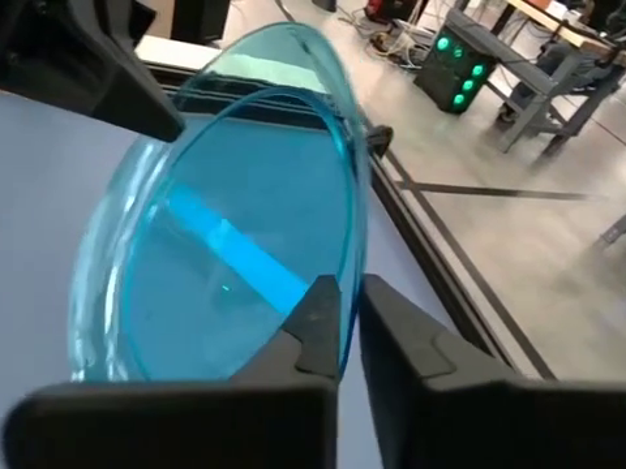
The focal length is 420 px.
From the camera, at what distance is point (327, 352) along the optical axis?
0.221 feet

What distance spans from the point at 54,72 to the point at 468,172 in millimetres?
2711

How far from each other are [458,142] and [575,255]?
1.05 m

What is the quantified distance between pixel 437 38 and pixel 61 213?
368.3cm

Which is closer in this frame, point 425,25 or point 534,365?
point 534,365

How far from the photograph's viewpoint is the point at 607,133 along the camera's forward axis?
443.7 cm

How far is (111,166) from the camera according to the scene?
389 millimetres

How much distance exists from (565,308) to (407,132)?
140.4cm

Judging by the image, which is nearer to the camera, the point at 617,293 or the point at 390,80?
the point at 617,293

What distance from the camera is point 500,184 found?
269.6 cm

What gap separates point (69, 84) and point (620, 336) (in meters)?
2.39

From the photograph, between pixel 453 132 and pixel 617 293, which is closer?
pixel 617 293

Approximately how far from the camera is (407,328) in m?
0.08

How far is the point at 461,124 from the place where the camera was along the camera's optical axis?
321.5 cm

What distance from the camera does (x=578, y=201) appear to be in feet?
9.62

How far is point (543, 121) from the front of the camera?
320.6 cm

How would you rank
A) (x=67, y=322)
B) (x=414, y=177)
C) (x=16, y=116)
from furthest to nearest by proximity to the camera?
1. (x=414, y=177)
2. (x=16, y=116)
3. (x=67, y=322)

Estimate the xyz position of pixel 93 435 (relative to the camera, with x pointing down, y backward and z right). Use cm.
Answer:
(1.7, -3.4, -1.8)

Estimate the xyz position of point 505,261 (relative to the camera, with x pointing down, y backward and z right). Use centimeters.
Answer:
(12.9, -206.4, 92.7)

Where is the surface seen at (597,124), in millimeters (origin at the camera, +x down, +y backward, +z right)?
(-1155, -4483, 2983)

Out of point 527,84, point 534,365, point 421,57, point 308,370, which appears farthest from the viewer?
point 421,57

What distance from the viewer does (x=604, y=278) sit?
2294 mm

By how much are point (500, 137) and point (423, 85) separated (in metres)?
0.77
